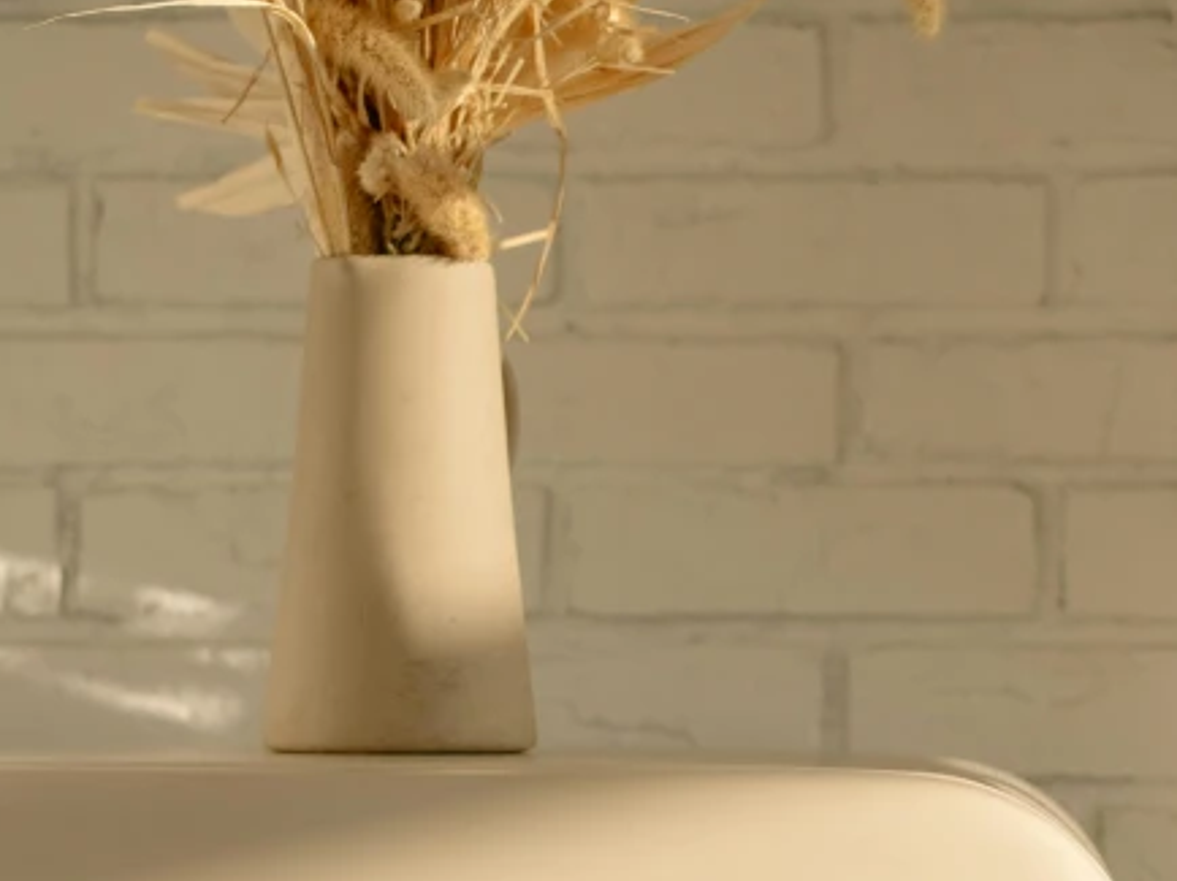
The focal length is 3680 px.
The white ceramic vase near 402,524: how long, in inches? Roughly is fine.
Estimated 8 inches.
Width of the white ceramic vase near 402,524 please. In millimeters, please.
Around 91 millimeters across.
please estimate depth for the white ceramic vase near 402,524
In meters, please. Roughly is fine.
That's 1.50 meters.
